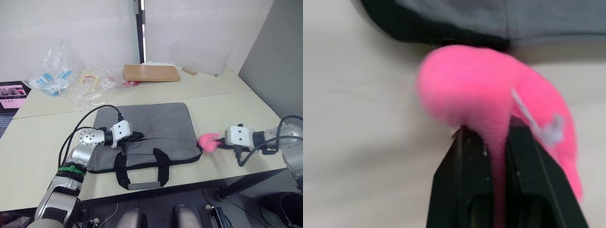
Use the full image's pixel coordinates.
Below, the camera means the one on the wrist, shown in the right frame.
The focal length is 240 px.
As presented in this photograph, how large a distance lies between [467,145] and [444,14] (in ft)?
0.22

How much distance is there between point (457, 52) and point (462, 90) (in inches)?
0.84

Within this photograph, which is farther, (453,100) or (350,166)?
(350,166)

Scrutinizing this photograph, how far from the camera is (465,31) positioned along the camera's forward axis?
0.355 feet

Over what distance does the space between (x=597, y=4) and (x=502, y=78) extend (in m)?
0.10

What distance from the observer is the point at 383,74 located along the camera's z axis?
0.410 ft

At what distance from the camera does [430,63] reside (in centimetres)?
8.3

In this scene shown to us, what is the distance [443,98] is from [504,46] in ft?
0.20

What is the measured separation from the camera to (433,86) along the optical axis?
0.07 meters

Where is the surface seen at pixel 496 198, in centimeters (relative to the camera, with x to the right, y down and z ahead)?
(1.2, 2.4, 6.8)

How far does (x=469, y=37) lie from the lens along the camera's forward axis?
0.11 meters

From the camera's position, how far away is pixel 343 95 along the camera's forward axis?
12.1 centimetres

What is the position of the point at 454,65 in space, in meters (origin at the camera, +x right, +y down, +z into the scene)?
(0.000, -0.016, 0.078)

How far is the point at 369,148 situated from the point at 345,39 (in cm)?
5.6

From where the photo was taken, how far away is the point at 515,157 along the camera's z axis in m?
0.06

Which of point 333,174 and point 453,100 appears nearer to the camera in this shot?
point 453,100

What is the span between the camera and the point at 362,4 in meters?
0.10

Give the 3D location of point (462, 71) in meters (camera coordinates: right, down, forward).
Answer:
(0.003, -0.013, 0.075)

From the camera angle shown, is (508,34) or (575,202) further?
(508,34)

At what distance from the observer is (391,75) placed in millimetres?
125

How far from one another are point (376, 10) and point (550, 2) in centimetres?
8.8
